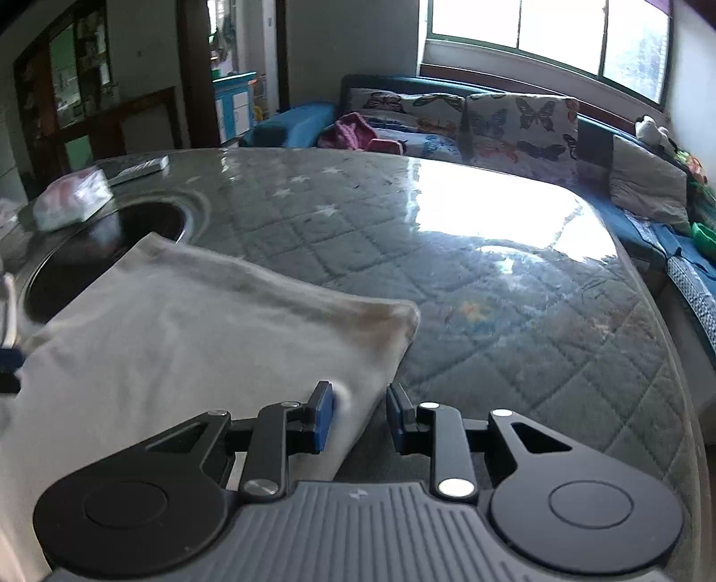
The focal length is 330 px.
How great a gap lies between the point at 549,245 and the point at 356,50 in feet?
6.052

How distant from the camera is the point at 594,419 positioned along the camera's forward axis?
16.7 centimetres

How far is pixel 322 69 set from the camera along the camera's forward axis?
159.0cm

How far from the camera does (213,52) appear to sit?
95.45 inches

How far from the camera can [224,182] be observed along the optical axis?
41.6 centimetres

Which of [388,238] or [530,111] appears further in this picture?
[530,111]

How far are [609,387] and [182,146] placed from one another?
9.112 ft

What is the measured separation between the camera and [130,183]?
0.460 m

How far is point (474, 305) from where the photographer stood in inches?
9.47

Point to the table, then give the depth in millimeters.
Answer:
[492,291], 253 millimeters

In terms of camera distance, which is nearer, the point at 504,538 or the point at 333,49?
the point at 504,538

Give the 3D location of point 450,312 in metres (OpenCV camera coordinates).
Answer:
(0.067, 0.002, 0.235)

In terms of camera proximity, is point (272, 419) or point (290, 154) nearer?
point (272, 419)

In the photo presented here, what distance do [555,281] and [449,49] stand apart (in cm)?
244.2

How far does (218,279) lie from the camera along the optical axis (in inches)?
9.84

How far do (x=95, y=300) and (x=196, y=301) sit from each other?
11.8cm

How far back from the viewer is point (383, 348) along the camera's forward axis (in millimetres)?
195

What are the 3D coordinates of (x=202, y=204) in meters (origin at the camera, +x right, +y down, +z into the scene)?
(-0.192, -0.129, 0.366)
